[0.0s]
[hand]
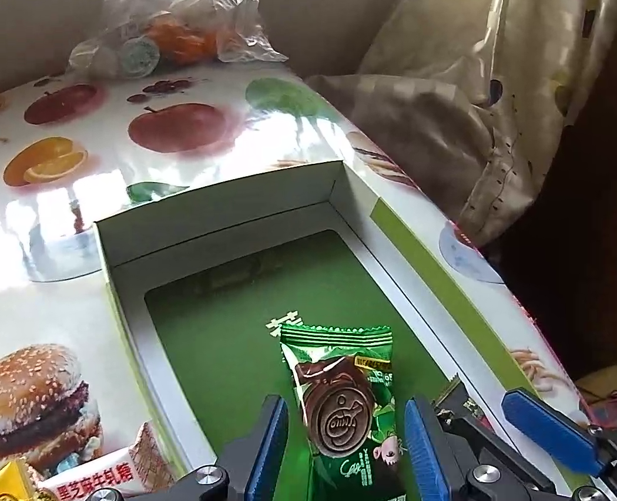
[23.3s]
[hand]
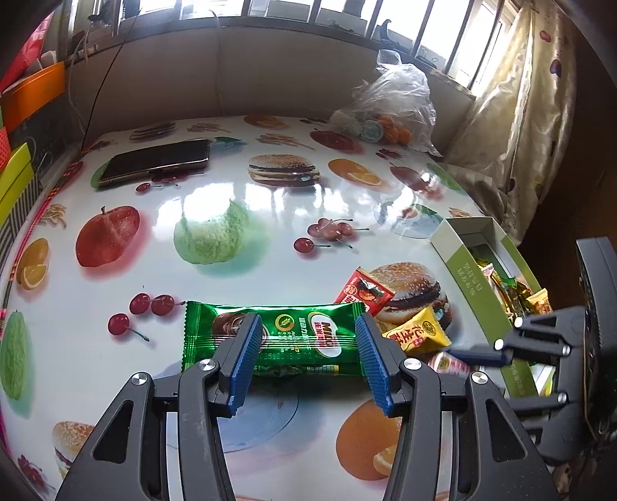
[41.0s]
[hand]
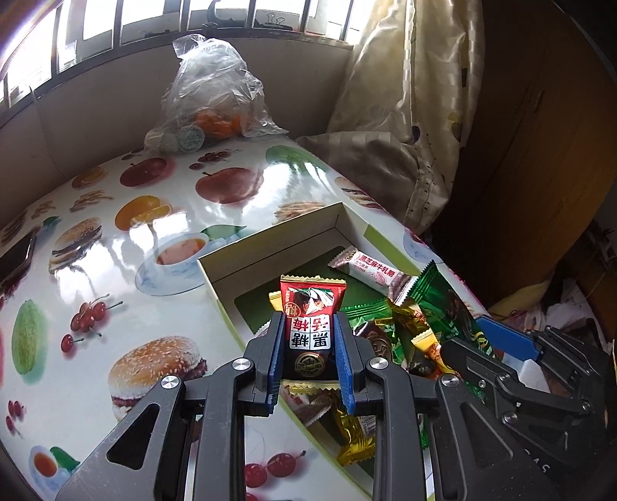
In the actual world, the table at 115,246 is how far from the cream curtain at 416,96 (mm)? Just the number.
612
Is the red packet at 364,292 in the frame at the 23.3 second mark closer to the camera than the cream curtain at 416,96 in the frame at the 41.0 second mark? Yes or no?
Yes
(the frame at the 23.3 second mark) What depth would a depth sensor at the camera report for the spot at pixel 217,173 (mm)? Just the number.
259
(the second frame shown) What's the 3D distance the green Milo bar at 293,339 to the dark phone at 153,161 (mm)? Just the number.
281
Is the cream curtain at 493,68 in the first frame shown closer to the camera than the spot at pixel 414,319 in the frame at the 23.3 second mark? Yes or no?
No
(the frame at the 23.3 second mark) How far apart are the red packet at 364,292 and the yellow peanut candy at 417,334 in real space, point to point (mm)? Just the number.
53
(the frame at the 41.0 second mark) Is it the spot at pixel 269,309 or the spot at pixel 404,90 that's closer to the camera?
spot at pixel 269,309
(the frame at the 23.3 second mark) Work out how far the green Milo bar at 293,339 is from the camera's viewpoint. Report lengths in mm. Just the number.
143
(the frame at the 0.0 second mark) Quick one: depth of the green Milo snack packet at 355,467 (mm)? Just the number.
118
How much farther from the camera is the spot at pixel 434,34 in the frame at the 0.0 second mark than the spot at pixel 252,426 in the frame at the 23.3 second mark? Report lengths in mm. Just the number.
410
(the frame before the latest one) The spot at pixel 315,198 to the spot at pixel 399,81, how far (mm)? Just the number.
310
